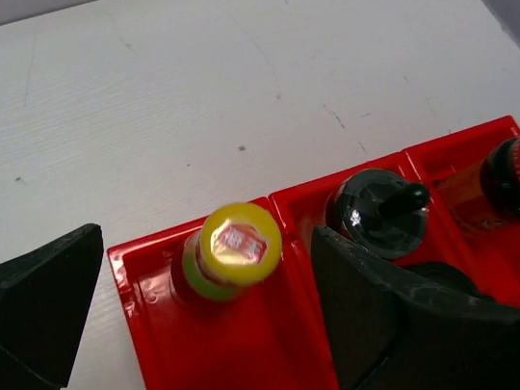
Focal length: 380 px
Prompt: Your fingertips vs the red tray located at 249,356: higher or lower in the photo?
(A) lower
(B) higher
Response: B

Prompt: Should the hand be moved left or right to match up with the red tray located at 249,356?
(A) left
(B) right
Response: B

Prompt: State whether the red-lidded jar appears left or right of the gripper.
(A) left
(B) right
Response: B

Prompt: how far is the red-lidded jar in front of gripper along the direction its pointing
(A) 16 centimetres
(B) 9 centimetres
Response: B

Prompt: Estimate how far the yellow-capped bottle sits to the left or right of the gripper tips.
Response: 1 centimetre to the right

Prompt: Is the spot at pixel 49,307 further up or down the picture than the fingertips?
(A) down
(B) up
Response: A

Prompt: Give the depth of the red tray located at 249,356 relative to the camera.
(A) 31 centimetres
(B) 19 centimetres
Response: A

